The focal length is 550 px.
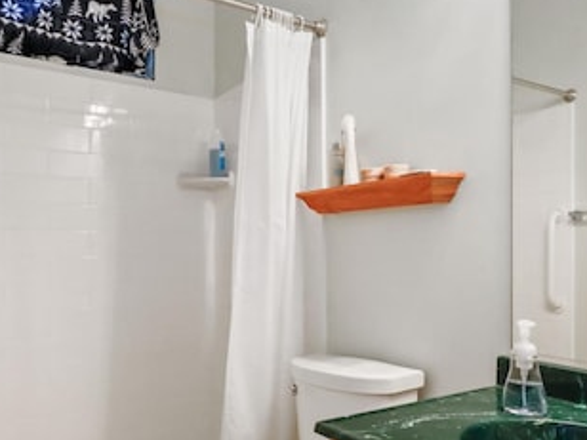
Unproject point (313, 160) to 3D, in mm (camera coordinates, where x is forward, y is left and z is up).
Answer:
(2016, -73, 213)

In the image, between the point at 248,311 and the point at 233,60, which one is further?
the point at 233,60

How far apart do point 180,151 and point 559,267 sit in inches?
72.8

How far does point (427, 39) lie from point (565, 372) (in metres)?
0.96

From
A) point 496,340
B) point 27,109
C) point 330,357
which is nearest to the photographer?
point 496,340

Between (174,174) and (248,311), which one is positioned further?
(174,174)

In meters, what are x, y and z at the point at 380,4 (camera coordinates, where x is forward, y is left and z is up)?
(1.75, -0.27, 0.67)

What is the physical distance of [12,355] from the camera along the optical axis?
221cm

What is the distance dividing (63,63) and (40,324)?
3.65 ft

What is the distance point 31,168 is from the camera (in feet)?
7.45

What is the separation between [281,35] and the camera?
1.91 metres

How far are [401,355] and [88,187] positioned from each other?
5.02 ft

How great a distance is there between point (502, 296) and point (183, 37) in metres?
2.02

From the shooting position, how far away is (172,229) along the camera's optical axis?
259 centimetres

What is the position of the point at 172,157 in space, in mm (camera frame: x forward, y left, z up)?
(2603, 571, 293)

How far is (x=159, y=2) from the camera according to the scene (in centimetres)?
265

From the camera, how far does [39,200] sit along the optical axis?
2.28 m

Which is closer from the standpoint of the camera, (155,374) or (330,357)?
(330,357)

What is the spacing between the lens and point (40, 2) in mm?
2386

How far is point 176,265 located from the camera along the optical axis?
8.51 ft

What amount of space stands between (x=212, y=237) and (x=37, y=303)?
0.83 meters

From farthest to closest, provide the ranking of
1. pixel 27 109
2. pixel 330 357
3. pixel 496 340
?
pixel 27 109
pixel 330 357
pixel 496 340

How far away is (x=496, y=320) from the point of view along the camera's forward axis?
4.50 ft
